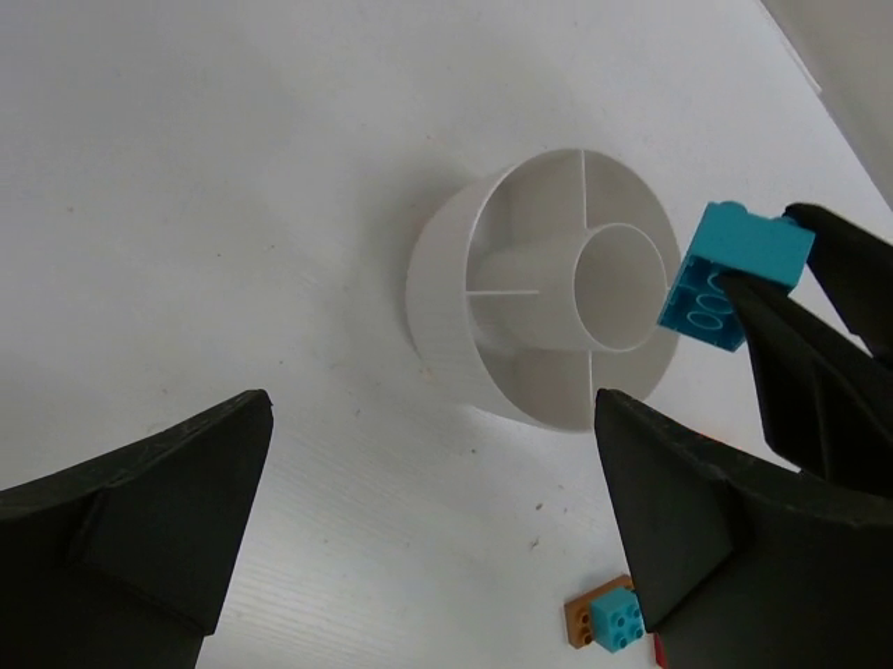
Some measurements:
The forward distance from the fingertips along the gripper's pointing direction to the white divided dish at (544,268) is 11 cm.
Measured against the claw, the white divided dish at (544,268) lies right.
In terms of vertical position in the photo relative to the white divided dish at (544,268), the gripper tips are further down.
